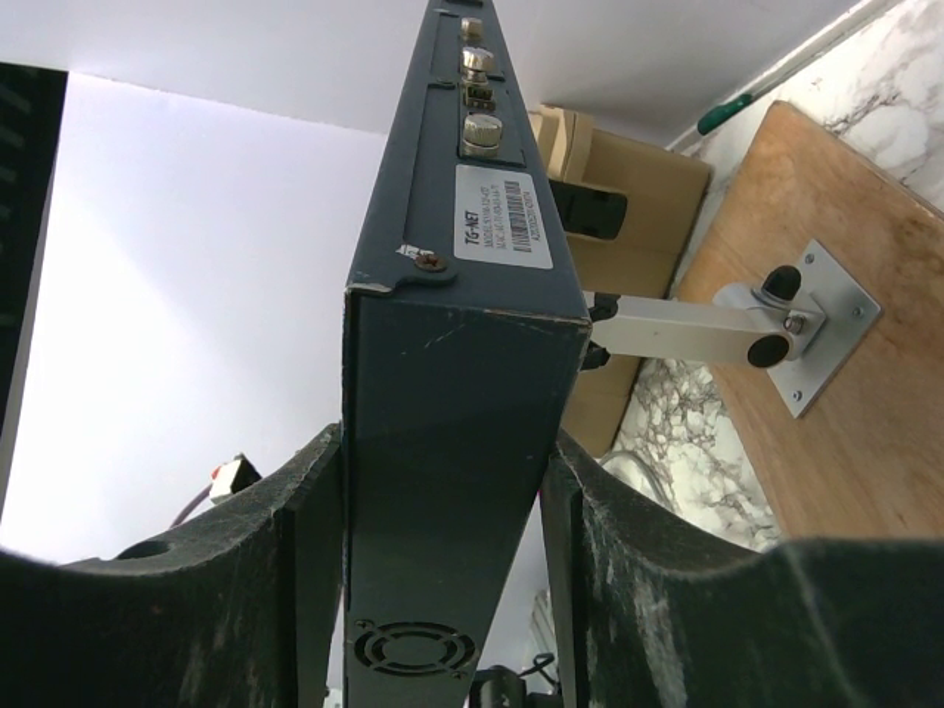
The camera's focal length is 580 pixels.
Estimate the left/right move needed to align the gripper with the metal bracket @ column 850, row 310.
Right by 261 mm.
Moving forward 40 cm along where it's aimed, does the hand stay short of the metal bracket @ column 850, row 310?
No.
